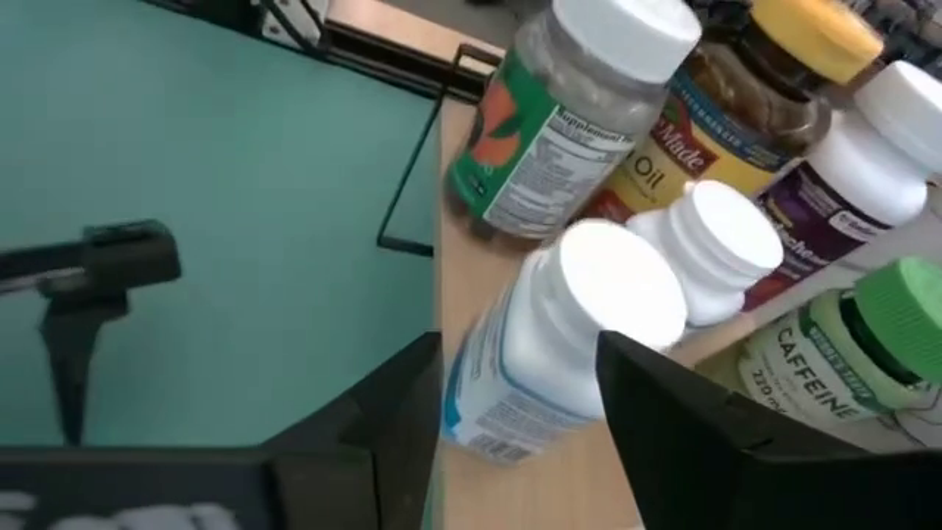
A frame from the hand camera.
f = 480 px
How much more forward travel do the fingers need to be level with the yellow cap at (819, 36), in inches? Approx. 3.5 in.
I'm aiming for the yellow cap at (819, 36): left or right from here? Right.
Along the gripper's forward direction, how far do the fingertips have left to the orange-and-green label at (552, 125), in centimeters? Approx. 7.9 cm.
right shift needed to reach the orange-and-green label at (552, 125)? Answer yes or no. Yes.
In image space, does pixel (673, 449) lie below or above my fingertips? Below.
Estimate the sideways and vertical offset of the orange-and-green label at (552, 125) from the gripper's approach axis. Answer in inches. 0.7 in to the right and 1.7 in up.
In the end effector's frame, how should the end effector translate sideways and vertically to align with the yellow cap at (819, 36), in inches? 4.4 in to the right and 2.9 in up.
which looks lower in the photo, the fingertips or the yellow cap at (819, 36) The fingertips.
